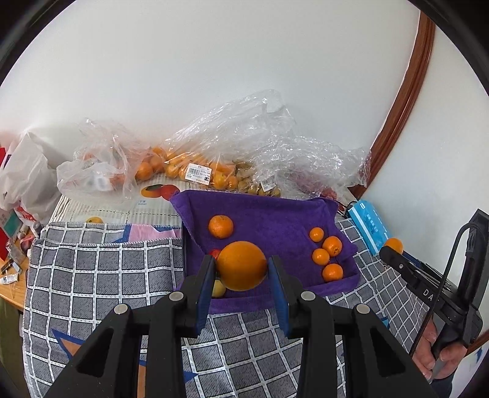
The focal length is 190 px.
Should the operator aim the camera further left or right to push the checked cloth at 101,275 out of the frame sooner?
right
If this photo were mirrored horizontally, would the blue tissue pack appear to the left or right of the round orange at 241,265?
left
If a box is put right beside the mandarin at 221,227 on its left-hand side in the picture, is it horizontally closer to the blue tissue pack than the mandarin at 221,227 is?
no
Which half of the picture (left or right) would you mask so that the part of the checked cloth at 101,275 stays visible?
right
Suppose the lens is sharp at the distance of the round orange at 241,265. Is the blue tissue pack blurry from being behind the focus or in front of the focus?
behind the focus
